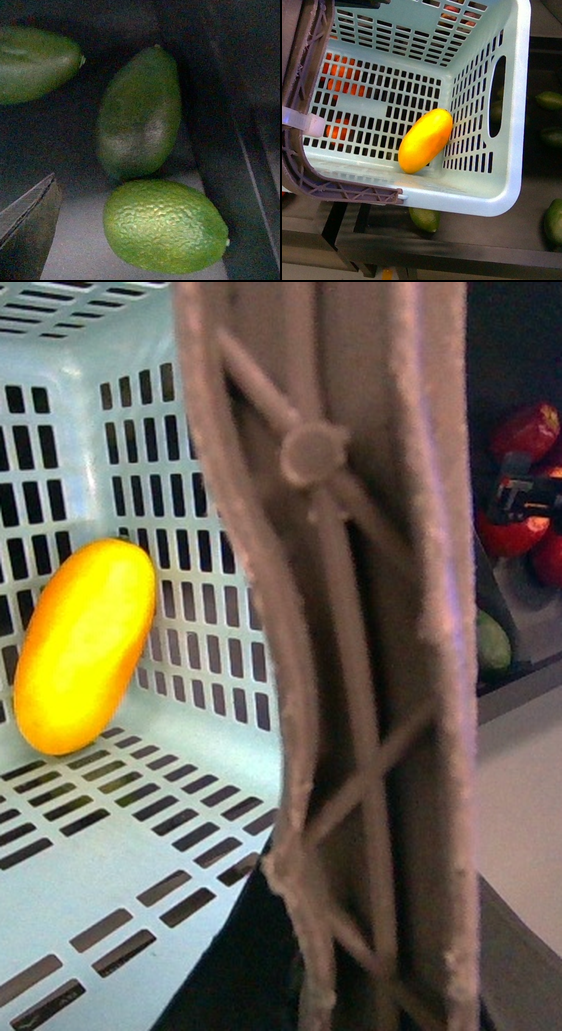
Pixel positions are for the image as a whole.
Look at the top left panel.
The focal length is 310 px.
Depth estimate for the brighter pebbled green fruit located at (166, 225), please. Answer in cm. 17.7 cm from the camera.
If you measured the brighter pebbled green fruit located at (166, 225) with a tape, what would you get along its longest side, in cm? Looks like 7.6 cm.
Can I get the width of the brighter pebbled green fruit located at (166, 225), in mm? I'd put it at 54 mm.
